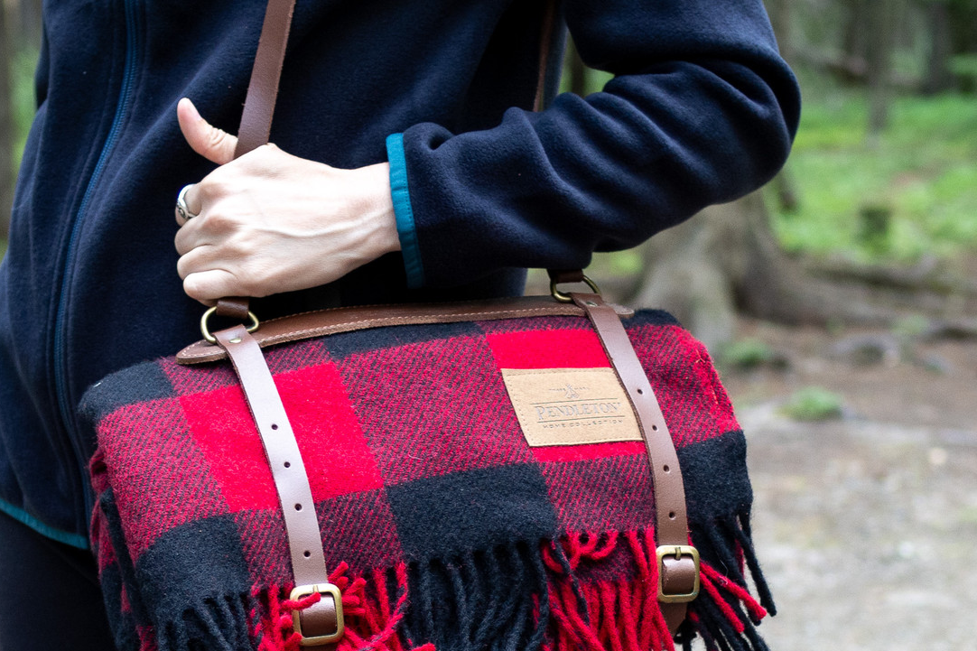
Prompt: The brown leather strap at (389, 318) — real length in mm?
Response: 252 mm

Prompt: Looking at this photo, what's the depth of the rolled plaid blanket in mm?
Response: 1040 mm

